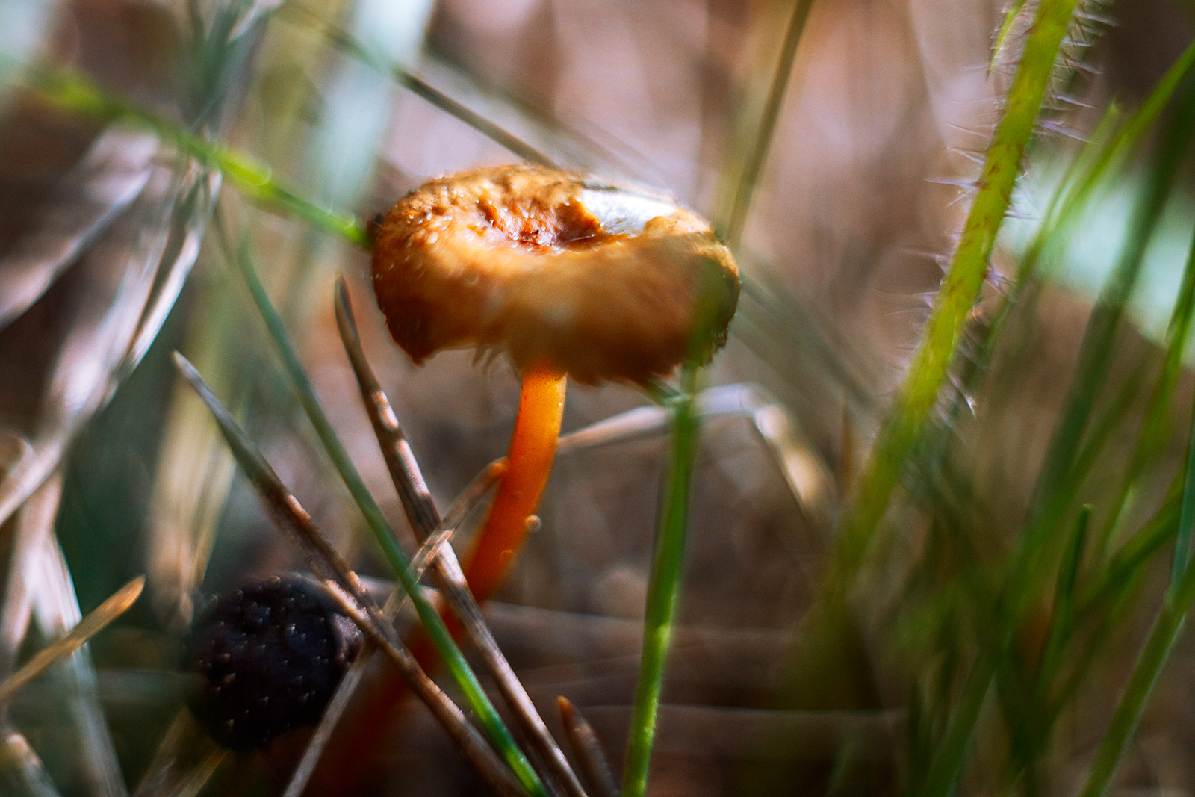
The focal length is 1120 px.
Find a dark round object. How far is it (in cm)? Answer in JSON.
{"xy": [268, 659], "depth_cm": 7.2}
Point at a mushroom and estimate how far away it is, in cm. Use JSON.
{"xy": [549, 301], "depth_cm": 6.1}
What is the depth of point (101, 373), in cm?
8.6
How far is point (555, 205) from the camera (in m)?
0.075
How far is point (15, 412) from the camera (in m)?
0.099
